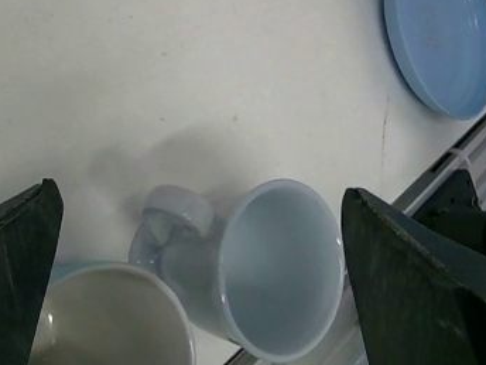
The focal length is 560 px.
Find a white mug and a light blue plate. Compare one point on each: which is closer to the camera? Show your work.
White mug: pixel (256, 276), depth ≈ 31.5 cm
Light blue plate: pixel (438, 14), depth ≈ 57.5 cm
Comparison: 31.5 < 57.5
Closer to the camera: white mug
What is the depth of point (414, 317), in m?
0.094
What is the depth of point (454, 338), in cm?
7.8
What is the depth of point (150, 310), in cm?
21.7
